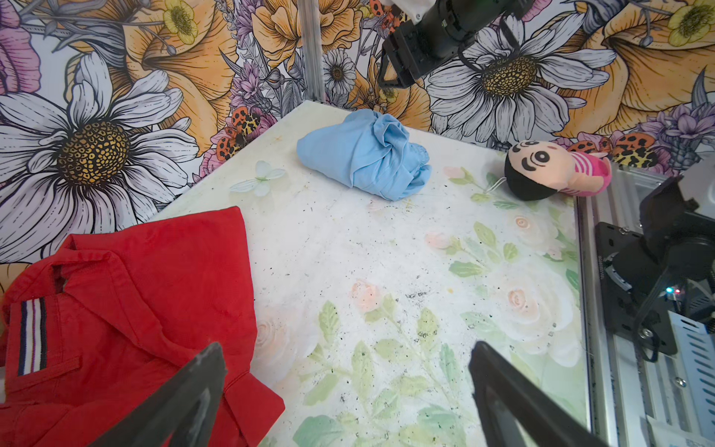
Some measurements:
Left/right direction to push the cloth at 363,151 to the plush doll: right.
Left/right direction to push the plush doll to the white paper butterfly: left.
